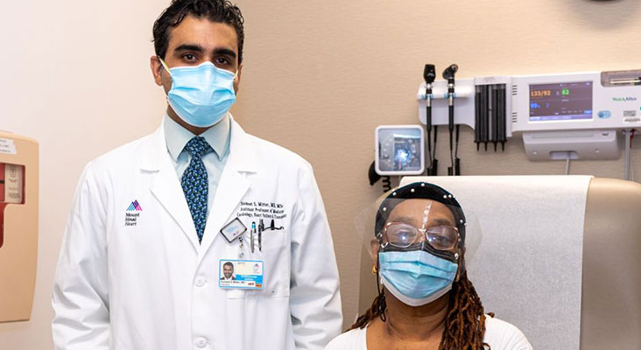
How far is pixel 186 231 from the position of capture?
160cm

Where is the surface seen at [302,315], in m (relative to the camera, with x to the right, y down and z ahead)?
(-0.04, 0.32, 1.68)

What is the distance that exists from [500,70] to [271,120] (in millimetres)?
782

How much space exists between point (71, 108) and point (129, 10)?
46 cm

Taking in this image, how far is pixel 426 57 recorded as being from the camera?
7.76 feet

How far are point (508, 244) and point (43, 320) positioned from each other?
1241 millimetres

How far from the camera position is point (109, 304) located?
164 centimetres

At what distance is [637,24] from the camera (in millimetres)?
2153

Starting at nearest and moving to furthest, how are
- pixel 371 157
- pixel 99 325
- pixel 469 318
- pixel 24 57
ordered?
pixel 469 318 < pixel 99 325 < pixel 24 57 < pixel 371 157

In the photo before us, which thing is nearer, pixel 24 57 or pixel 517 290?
pixel 517 290

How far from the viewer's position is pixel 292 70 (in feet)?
8.34

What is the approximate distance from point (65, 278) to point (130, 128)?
91cm

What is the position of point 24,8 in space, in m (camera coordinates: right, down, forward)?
(-0.78, -0.44, 1.97)

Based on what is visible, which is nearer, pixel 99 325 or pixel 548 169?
pixel 99 325

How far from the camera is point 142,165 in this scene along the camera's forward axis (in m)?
1.68

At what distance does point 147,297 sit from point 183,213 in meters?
0.19

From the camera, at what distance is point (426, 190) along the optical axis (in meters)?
1.44

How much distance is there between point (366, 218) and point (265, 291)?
0.27m

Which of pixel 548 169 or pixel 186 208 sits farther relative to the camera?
pixel 548 169

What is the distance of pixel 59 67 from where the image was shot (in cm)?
209

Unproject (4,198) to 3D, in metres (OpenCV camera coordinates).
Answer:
(-0.73, 0.05, 1.74)

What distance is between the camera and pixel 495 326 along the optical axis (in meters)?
1.36

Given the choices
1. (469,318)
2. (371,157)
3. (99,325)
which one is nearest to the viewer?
(469,318)
